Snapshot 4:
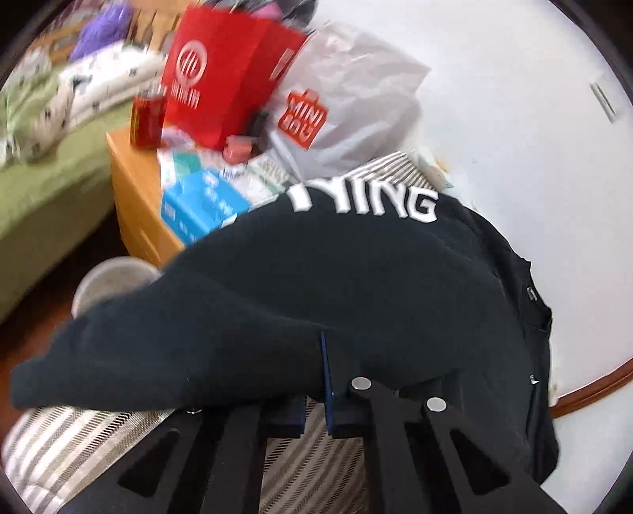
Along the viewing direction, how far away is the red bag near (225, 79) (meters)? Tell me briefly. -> About 0.276 m.
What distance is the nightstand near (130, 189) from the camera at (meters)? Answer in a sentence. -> It's roughly 0.301 m from the lens.
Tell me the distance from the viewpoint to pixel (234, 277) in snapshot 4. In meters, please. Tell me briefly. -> Roughly 0.124 m from the viewpoint.
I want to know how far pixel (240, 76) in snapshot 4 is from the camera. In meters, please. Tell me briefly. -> About 0.272 m from the camera.
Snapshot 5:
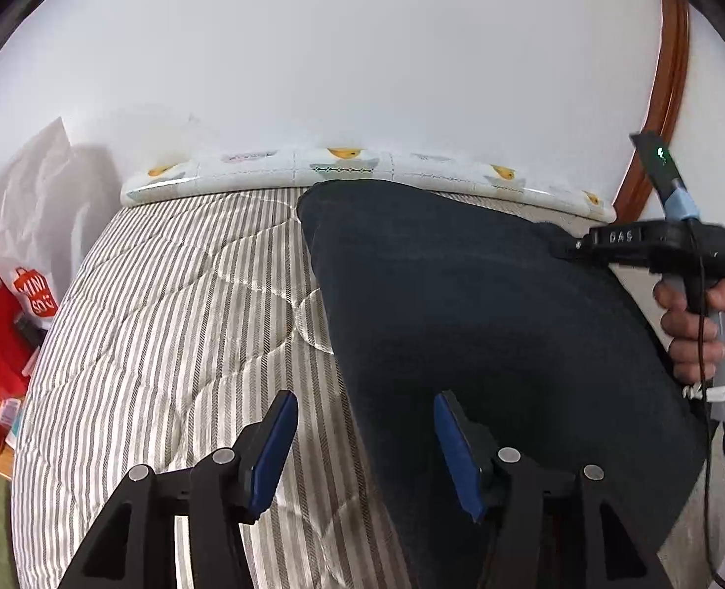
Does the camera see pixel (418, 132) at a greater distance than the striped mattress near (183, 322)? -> Yes.
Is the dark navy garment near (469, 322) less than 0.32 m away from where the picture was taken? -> Yes.
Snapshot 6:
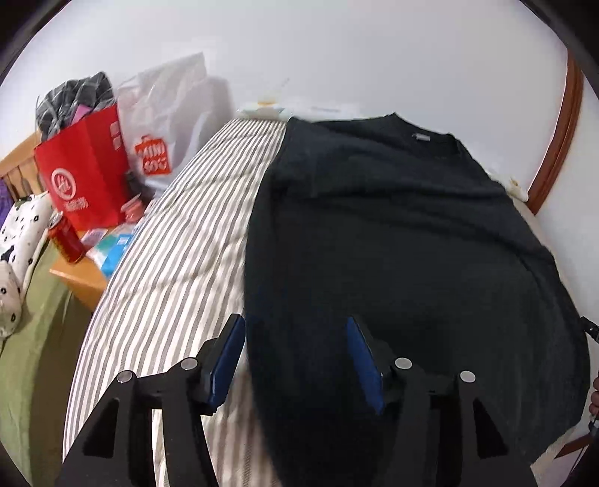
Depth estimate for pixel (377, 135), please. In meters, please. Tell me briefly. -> Depth: 0.366 m.
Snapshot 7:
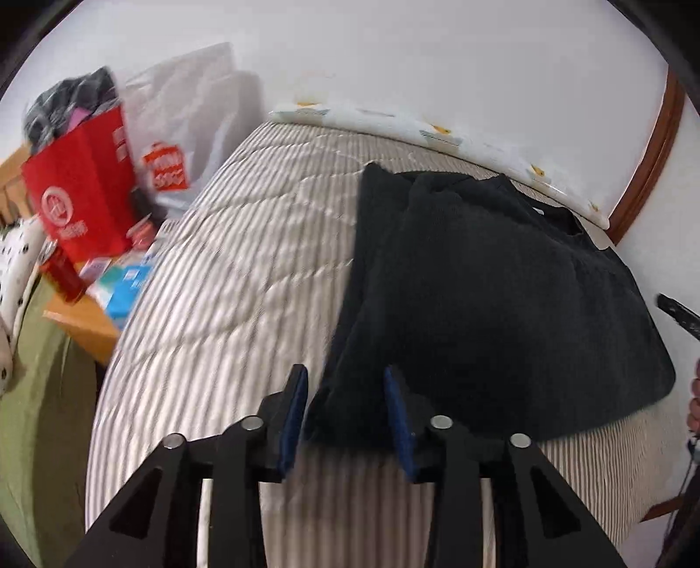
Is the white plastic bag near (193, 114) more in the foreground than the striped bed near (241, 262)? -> No.
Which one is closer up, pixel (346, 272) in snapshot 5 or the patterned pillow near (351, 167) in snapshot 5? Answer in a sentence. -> The closer one is pixel (346, 272) in snapshot 5.
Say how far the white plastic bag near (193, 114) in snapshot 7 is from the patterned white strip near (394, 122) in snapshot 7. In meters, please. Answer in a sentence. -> It comes to 0.331 m.
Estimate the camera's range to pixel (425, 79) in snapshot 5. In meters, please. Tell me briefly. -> About 0.328 m from the camera.
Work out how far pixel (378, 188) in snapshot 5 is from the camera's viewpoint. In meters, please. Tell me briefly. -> 0.263 m or so.
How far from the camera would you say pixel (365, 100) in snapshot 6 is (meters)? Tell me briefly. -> About 0.399 m from the camera.
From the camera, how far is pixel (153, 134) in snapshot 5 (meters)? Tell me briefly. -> 0.294 m or so.
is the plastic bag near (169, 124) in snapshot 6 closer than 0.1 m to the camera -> No.
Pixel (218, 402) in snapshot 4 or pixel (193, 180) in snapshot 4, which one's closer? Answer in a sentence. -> Pixel (218, 402) in snapshot 4 is nearer.
